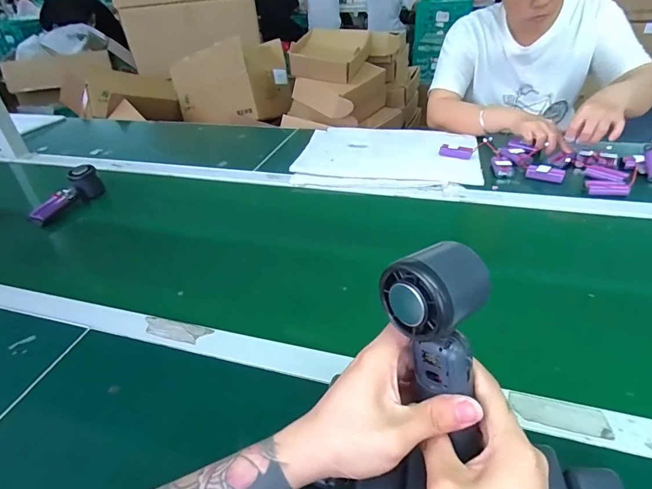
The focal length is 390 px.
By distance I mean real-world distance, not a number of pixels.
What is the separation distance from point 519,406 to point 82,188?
862 mm

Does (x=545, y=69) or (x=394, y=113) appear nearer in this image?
(x=545, y=69)

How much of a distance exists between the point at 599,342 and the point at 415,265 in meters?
0.345

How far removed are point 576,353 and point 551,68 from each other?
2.713ft

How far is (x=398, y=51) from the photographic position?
1311mm

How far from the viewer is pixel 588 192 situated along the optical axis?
0.713 meters

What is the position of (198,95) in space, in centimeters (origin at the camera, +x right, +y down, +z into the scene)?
(-47.1, -54.9, 144.9)

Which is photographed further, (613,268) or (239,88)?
(239,88)

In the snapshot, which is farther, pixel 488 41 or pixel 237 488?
pixel 488 41

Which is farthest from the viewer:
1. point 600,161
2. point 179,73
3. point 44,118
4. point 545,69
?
point 179,73

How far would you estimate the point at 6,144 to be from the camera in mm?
1067

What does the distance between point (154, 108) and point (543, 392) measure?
5.018 feet

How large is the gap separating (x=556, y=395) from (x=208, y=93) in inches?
54.61

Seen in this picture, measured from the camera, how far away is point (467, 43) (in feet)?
3.334

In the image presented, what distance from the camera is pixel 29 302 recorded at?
0.724 m

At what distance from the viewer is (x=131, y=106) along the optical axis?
1.393 meters

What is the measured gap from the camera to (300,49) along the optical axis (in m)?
1.196

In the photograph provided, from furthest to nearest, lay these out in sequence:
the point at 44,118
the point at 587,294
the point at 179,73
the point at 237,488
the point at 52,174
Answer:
1. the point at 179,73
2. the point at 44,118
3. the point at 52,174
4. the point at 587,294
5. the point at 237,488

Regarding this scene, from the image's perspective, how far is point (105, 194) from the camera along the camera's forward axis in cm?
86.3

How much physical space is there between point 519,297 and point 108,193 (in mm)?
834

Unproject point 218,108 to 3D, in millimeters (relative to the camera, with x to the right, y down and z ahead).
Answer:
(-390, -494, 1424)

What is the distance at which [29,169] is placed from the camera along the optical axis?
41.80 inches

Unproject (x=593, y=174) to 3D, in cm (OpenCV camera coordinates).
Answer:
(51.6, -13.5, 76.3)
